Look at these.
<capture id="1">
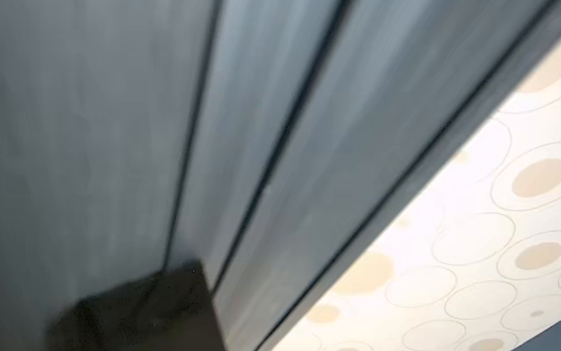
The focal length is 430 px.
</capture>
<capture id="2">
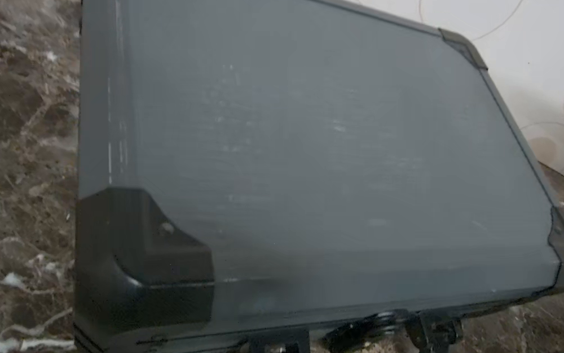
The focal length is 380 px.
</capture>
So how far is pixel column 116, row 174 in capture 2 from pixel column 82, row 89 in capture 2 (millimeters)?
50 millimeters

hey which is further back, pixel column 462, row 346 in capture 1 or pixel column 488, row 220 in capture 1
Pixel column 462, row 346 in capture 1

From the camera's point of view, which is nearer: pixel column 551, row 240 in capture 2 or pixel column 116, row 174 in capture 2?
Pixel column 116, row 174 in capture 2

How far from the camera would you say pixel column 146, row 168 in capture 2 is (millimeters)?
149 millimeters

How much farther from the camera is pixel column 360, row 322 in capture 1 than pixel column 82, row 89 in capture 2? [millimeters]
635 millimeters

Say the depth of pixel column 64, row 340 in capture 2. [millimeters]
190 millimeters

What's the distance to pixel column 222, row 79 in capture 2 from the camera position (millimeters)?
196 millimeters

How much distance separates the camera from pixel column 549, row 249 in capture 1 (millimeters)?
726 millimeters

